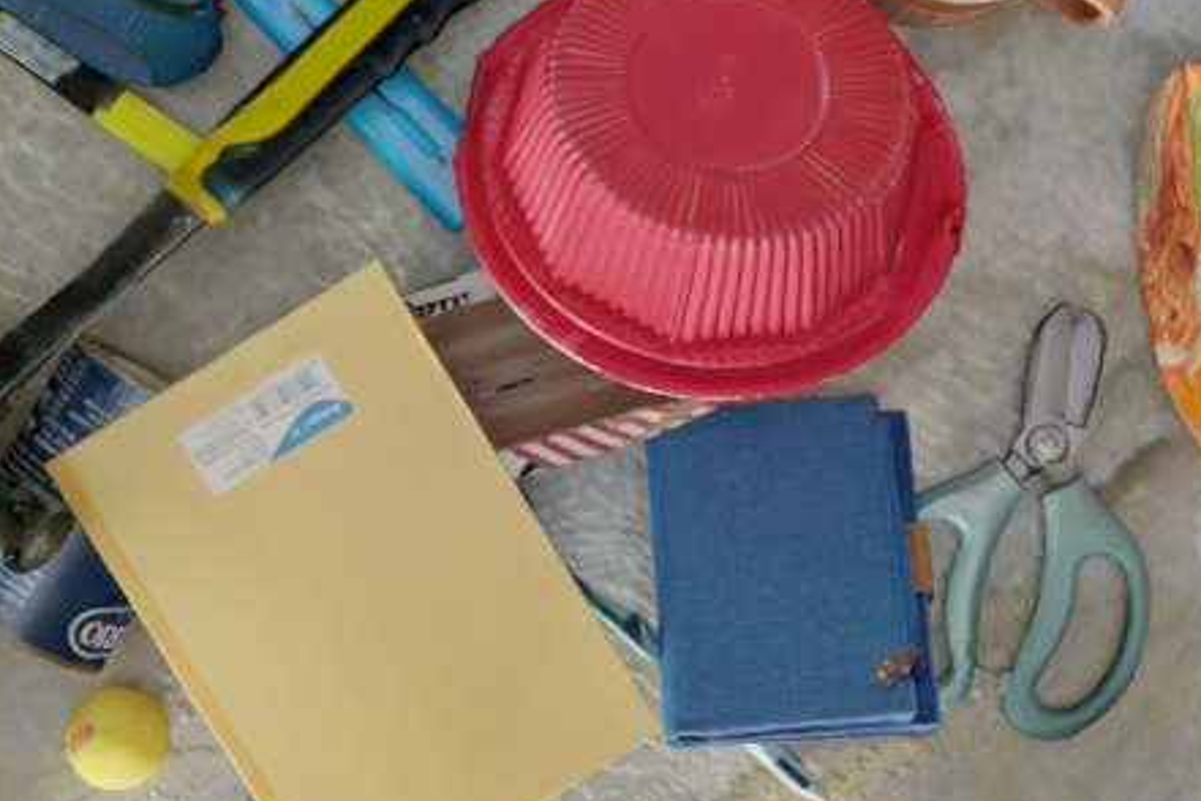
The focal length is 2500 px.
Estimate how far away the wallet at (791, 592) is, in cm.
94.7
